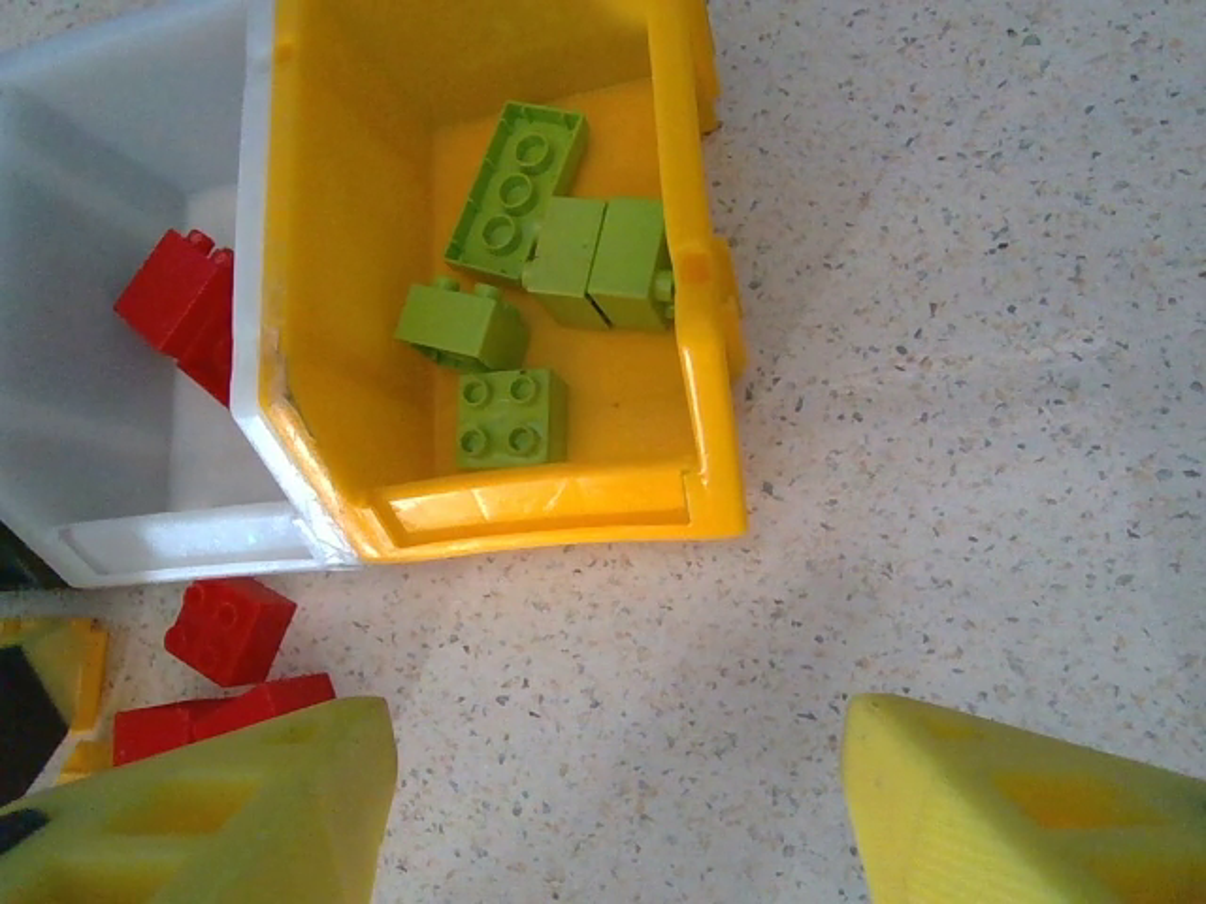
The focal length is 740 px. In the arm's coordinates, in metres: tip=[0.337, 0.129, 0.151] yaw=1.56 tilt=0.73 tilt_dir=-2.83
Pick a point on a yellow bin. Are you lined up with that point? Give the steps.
Yellow bin: at (566, 513)
Spot straight below the gripper: (742, 670)
Offset right in the picture ≈ -0.042 m
Offset up in the picture ≈ 0.045 m
Picture right, in the arm's axes = (cos(yaw), sin(yaw)) = (cos(1.56), sin(1.56)) = (0.011, 1.000)
Picture up, in the arm's axes = (-sin(yaw), cos(yaw)) = (-1.000, 0.011)
Move = offset right · picture right + offset up · picture up = -0.042 · (0.011, 1.000) + 0.045 · (-1.000, 0.011) = (-0.045, -0.042) m
Goal = tip + move = (0.337, 0.129) + (-0.045, -0.042) = (0.292, 0.087) m
Length of the move = √((-0.045)² + (-0.042)²) = 0.062 m
Lined up (within 0.02 m)? 0.062 ≥ 0.02, so no
